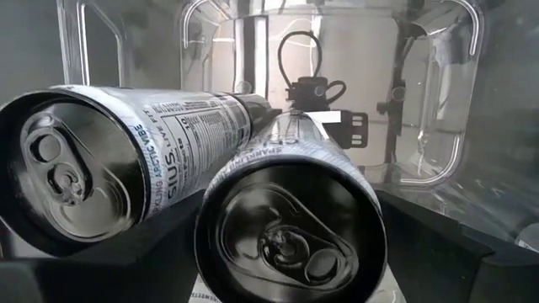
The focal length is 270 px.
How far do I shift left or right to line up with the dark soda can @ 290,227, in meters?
left by 0.005
